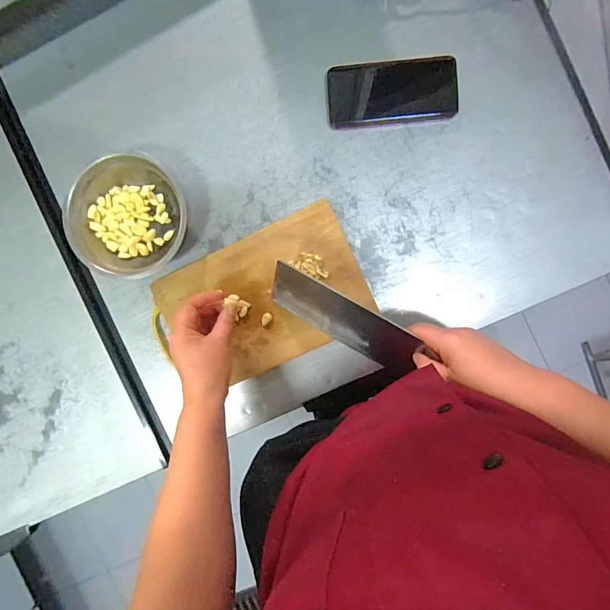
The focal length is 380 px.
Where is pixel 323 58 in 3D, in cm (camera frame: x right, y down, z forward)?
(2.6, -34.3, 53.4)

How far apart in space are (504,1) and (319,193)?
34.5cm

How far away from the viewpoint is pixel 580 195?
0.515 meters

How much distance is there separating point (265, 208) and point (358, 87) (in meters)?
0.200

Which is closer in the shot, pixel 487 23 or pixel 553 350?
pixel 487 23

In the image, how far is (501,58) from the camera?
505 millimetres

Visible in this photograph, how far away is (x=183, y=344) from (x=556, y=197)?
0.520 meters

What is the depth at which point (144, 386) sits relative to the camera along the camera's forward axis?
56.2 centimetres

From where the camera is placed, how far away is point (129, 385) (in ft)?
1.866

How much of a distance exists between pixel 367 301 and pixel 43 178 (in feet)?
1.658

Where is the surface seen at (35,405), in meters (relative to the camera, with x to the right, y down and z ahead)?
(-0.404, 0.150, 0.574)

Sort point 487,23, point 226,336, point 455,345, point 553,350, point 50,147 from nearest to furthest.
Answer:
point 455,345 < point 226,336 < point 487,23 < point 50,147 < point 553,350

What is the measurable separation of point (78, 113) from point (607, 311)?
1609 mm

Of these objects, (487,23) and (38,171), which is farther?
(38,171)

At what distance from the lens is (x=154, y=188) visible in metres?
0.545

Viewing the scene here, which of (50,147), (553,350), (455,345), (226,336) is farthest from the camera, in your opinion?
(553,350)

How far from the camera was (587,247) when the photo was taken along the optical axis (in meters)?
0.523

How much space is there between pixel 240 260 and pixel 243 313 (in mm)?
75

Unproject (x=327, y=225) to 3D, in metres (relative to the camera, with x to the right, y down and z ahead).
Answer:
(0.030, -0.109, 0.522)

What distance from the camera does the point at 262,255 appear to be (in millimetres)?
533

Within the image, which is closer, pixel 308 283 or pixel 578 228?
pixel 308 283

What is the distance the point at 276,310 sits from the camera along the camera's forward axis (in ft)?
1.747

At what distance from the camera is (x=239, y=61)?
0.538 metres
